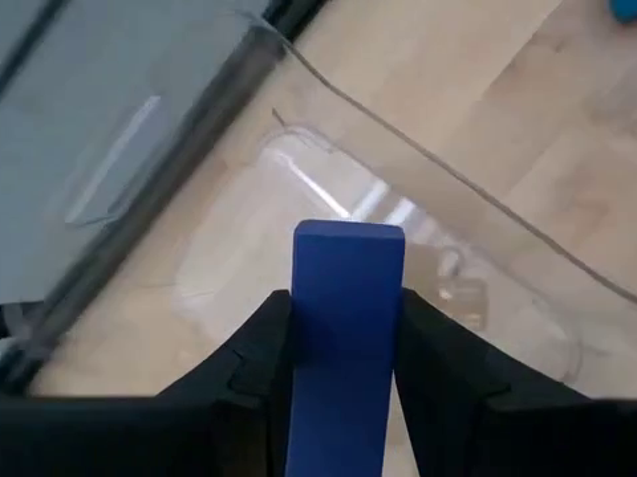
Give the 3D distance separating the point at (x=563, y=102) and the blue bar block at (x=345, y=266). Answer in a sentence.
That's roughly 0.211 meters.
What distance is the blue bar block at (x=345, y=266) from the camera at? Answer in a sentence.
I'd say 0.094 meters.
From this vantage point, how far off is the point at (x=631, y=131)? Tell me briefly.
Close to 0.233 meters.
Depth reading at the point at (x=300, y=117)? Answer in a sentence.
The camera is 0.266 meters from the point at (x=300, y=117).
